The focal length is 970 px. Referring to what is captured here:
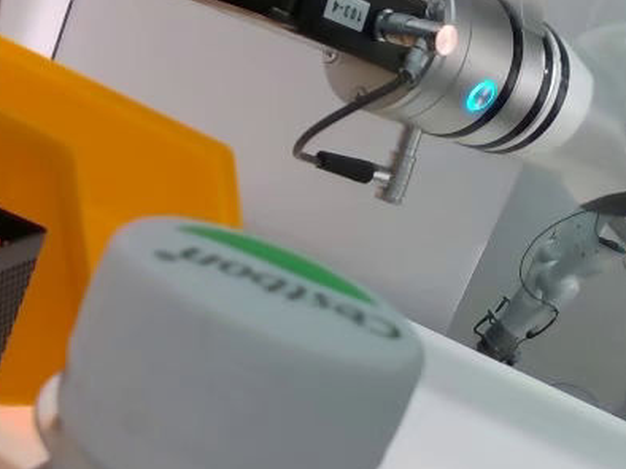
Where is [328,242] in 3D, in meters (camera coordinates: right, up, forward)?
(0.013, -0.007, 0.830)

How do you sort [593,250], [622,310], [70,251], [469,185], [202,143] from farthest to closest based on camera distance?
[622,310] → [593,250] → [469,185] → [202,143] → [70,251]

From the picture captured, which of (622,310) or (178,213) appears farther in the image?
(622,310)

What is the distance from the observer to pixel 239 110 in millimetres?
821

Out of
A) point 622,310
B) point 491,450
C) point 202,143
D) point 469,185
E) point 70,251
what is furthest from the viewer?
point 622,310

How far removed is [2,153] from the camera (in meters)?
0.372

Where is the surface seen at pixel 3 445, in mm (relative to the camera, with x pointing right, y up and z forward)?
(-121, -83, 385)

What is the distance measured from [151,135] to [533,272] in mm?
1526

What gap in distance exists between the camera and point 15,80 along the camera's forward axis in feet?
1.672

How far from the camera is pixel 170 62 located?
823 mm

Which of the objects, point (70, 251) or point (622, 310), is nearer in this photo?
point (70, 251)

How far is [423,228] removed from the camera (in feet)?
2.672

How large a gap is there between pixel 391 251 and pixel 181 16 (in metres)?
0.261

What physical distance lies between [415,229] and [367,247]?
0.044 meters

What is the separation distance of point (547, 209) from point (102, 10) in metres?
1.769

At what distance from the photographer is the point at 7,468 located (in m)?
0.372

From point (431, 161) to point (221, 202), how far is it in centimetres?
35.4

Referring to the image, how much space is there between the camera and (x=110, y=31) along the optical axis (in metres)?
0.827

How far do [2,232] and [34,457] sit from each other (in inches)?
4.81

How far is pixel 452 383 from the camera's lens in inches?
26.04

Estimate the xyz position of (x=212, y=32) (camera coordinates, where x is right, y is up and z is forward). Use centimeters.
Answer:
(-8.3, 16.6, 81.3)

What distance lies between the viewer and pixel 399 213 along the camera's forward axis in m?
0.816

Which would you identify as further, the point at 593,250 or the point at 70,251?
the point at 593,250
